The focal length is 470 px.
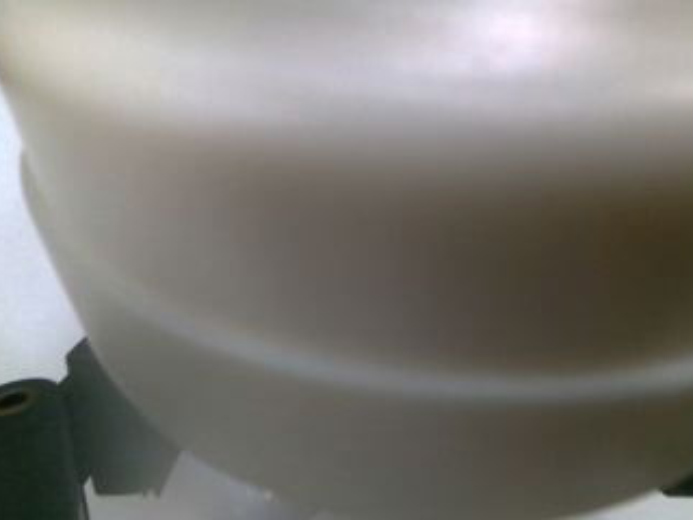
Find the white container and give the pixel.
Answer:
(403, 250)

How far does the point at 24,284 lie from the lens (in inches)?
6.94

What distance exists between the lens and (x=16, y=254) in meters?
0.188

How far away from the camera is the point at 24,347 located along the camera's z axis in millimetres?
155

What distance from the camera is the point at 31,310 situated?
0.548 feet

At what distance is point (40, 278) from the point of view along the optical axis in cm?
17.9

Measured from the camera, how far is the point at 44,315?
0.165 m

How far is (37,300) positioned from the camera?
17.1 centimetres
